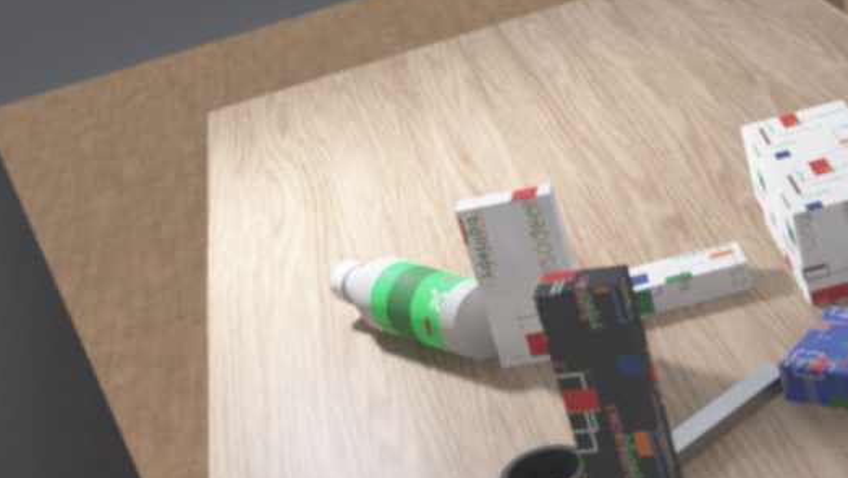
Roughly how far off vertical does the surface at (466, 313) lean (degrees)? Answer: 1°
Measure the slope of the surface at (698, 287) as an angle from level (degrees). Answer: 90°
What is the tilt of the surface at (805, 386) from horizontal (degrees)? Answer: 90°
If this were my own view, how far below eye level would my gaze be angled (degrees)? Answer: 22°
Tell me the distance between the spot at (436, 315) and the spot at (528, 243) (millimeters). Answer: 90mm
